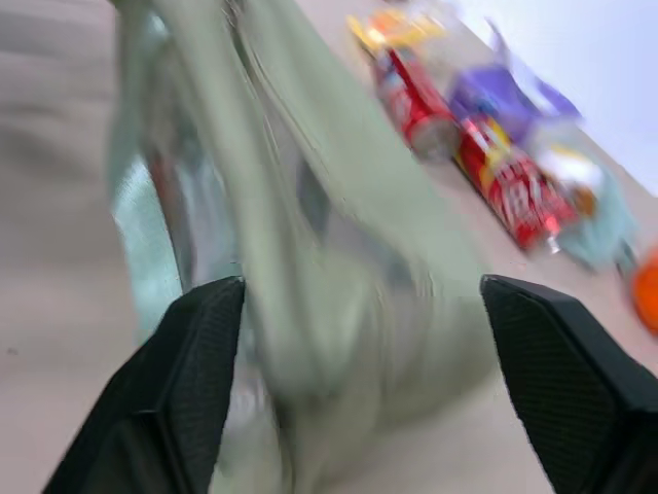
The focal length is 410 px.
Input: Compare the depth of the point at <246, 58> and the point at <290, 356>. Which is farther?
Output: point at <246, 58>
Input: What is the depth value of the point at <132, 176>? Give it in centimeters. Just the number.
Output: 18.2
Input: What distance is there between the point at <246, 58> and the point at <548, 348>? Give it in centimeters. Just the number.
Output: 10.8
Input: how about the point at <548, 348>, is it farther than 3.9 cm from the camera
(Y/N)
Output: Y
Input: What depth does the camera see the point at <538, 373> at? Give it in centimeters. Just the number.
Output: 7.8
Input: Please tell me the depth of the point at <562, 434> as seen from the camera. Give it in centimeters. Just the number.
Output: 7.1
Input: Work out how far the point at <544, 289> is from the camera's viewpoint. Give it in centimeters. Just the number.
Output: 8.4
